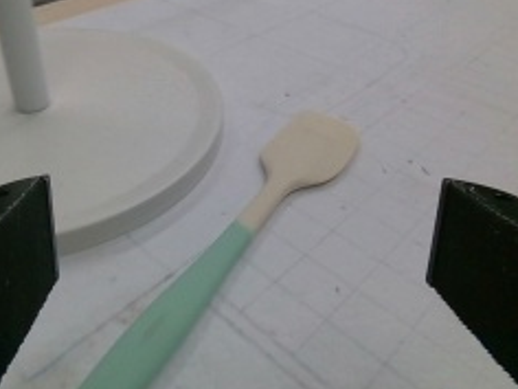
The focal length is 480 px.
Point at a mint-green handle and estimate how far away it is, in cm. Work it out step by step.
Pixel: (115, 383)
Endpoints: (134, 322), (172, 352)
Apparent span = √((172 − 134)² + (352 − 322)²) = 48 px
Real span ≈ 1.6 cm
Depth = focal length × real span / apparent span = 480 × 1.6 / 48 = 16.0 cm
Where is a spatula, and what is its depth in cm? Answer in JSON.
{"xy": [310, 150], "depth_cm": 25.3}
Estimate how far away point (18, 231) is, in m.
0.08
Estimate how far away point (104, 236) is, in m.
0.20
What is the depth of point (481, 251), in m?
0.09
